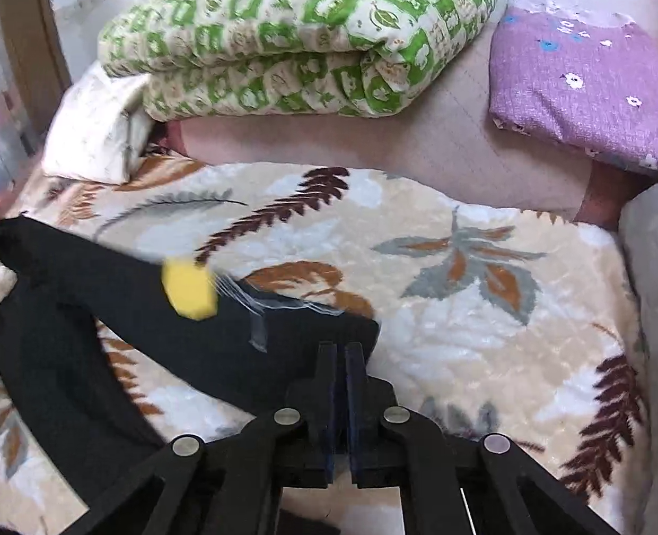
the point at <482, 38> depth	29.3 centimeters.
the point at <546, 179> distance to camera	30.4 centimeters.
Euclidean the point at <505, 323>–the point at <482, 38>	33.2 centimeters.
